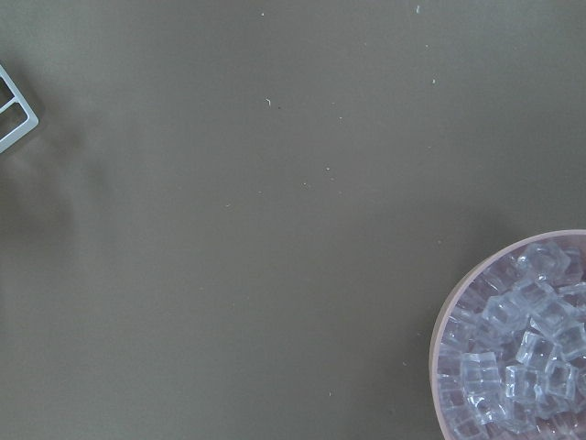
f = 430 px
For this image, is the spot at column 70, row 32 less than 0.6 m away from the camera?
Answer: Yes.
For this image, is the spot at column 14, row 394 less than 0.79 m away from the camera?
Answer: Yes.
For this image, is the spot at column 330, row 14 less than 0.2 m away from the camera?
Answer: No.
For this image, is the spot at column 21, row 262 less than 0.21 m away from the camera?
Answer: No.
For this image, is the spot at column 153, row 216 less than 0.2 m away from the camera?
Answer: No.
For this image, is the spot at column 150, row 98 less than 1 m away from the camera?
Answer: Yes.
